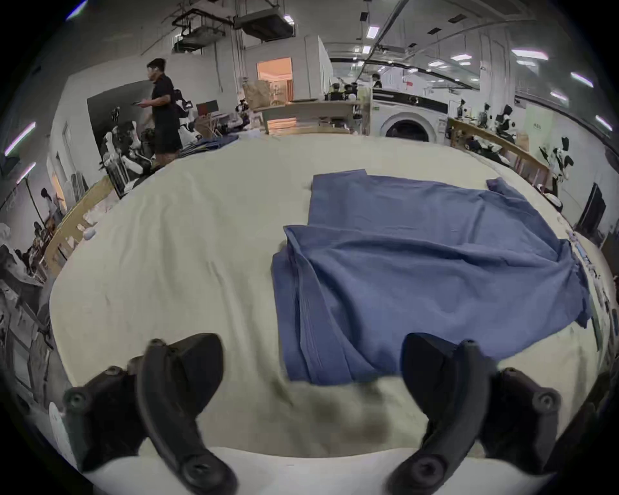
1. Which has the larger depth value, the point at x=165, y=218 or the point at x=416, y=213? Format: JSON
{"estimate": "point at x=165, y=218"}
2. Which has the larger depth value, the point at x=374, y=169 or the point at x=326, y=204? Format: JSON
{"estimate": "point at x=374, y=169"}
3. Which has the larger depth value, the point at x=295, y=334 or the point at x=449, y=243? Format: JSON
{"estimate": "point at x=449, y=243"}
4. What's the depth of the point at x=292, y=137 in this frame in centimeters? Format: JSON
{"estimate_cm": 73.2}
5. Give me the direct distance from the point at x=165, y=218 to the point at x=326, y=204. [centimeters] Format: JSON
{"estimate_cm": 30.8}
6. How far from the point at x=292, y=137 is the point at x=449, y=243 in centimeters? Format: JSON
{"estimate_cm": 78.1}
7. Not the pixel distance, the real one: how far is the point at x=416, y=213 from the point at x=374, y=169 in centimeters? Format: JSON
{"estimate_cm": 19.2}
